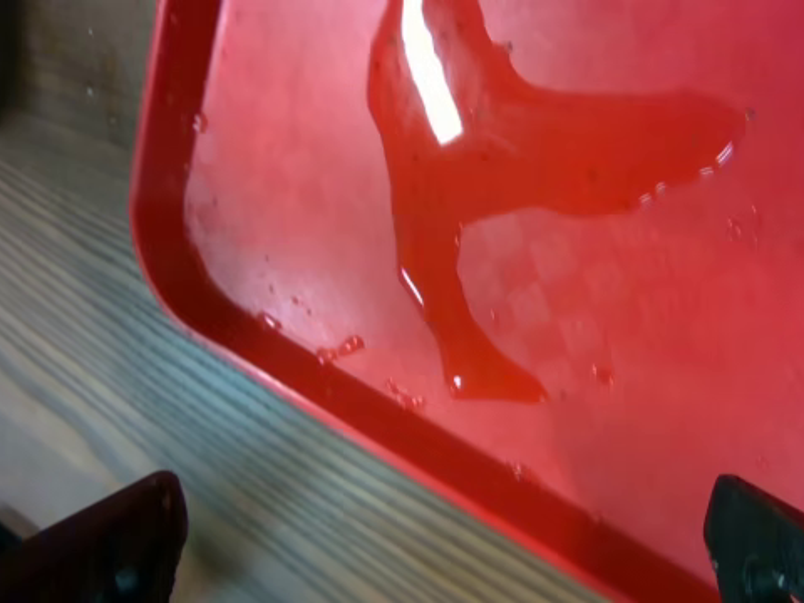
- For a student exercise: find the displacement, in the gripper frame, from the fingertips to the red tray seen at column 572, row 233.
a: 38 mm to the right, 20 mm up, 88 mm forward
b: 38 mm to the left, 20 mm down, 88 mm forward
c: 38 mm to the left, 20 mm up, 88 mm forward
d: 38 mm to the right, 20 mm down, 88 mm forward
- a: 38 mm to the right, 20 mm up, 88 mm forward
